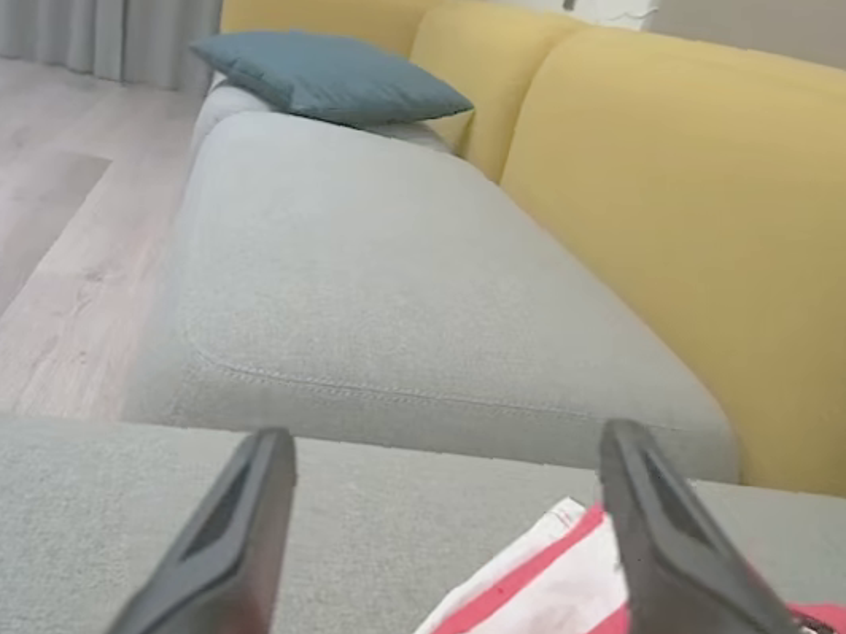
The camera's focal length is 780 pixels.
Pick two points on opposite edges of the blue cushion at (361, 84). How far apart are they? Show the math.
Real size ≈ 65.2 cm
Edges: (192, 50), (471, 106)
Size in pixels = √((471 - 192)² + (106 - 50)²) = 285 px
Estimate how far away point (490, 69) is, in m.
1.83
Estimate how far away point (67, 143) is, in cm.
230.0
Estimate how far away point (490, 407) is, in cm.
65.7
